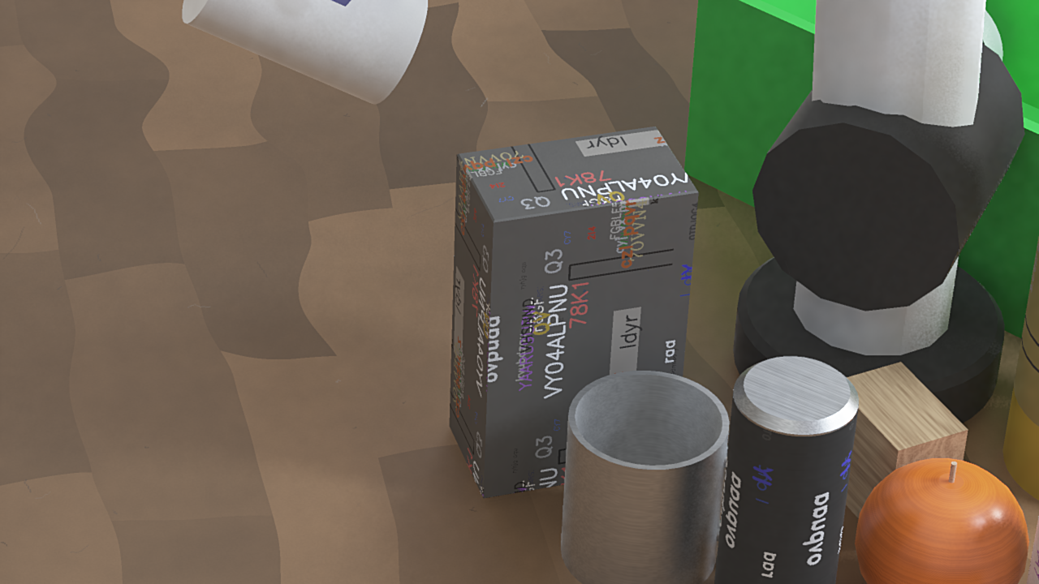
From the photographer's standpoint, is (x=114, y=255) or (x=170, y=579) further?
(x=114, y=255)

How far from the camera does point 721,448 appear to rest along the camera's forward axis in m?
1.279

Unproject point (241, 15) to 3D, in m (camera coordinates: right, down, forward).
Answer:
(-0.139, -0.138, 1.446)

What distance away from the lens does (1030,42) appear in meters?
1.644

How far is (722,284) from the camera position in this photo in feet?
4.961

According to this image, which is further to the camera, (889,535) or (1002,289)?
(1002,289)

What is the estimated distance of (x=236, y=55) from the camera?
1.683 m

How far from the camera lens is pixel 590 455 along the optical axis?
4.174 feet

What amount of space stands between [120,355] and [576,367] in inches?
9.88

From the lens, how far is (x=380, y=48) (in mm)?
1465

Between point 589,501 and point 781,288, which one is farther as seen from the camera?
point 781,288

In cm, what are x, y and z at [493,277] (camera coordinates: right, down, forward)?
(-1.2, -0.6, 128.8)

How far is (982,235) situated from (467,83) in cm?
34.2

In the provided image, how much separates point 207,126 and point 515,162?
14.03 inches

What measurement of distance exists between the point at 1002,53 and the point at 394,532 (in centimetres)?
50.8

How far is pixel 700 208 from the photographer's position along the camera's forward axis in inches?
61.81

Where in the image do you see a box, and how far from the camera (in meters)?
[561,290], 1.304 meters

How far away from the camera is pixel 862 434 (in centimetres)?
133.7
